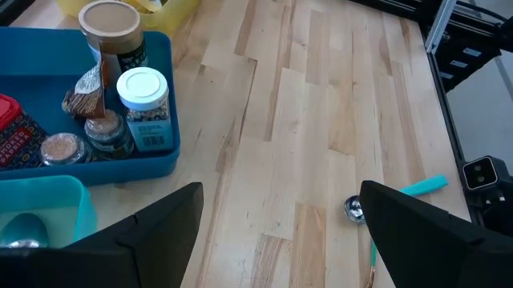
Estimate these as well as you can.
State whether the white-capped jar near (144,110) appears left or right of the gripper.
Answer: I'd say left.
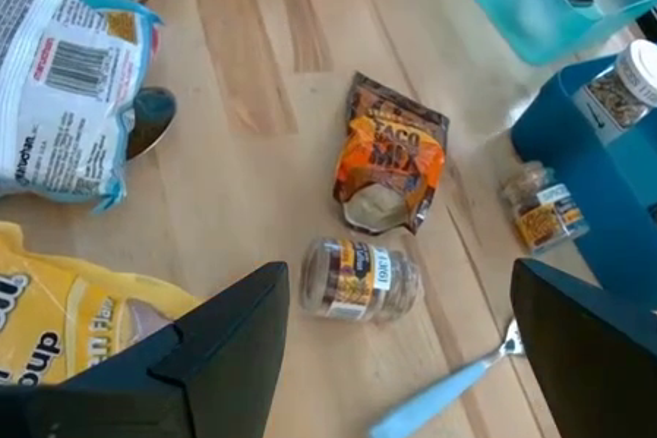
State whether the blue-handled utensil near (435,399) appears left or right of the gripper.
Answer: I'd say right.
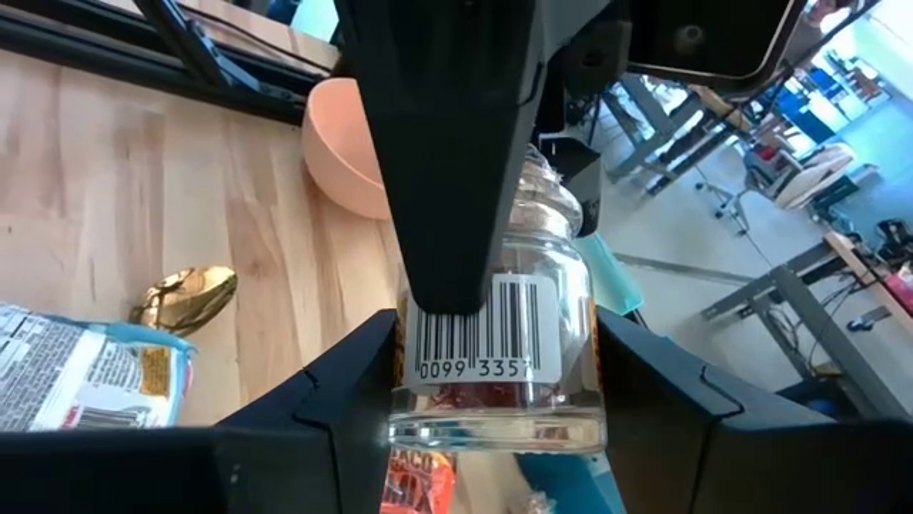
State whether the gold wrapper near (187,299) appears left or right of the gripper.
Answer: I'd say left.
